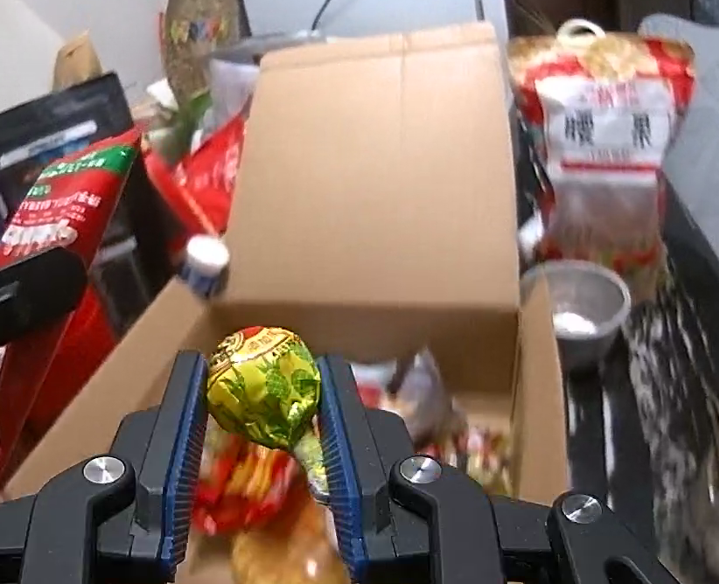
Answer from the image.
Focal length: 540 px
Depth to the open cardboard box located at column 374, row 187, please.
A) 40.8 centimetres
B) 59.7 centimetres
A) 40.8 centimetres
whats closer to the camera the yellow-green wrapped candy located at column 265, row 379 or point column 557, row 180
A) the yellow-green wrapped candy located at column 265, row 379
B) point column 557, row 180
A) the yellow-green wrapped candy located at column 265, row 379
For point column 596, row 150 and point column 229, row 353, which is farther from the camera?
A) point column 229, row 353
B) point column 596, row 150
B) point column 596, row 150
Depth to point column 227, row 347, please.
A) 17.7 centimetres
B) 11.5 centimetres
B) 11.5 centimetres
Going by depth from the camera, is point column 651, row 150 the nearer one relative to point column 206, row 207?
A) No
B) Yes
B) Yes
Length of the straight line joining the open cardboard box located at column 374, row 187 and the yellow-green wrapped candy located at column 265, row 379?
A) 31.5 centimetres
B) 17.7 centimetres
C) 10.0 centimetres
A) 31.5 centimetres
